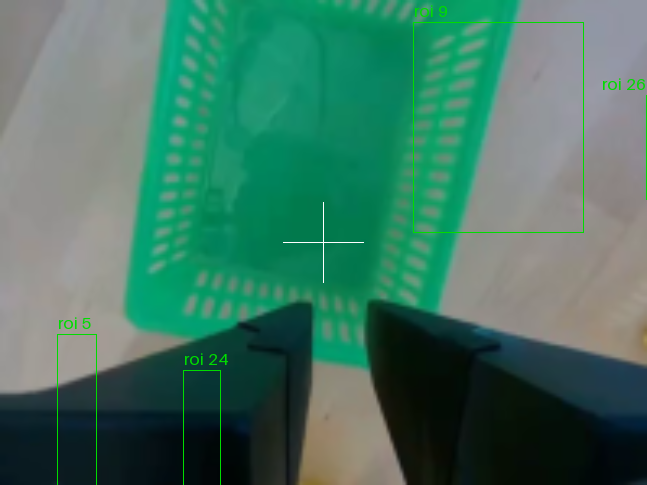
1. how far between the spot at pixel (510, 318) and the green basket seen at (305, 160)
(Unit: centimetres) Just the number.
13.2
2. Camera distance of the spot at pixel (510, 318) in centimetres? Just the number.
23.9
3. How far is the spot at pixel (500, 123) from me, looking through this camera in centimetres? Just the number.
21.9
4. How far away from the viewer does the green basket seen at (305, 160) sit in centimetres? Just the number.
21.0
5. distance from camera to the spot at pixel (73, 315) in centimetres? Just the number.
20.9
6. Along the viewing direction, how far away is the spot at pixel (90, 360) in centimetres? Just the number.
21.3
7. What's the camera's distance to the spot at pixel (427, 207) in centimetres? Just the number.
19.0
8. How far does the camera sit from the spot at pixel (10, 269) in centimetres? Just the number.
20.1
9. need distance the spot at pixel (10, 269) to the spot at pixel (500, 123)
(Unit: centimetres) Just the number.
23.7
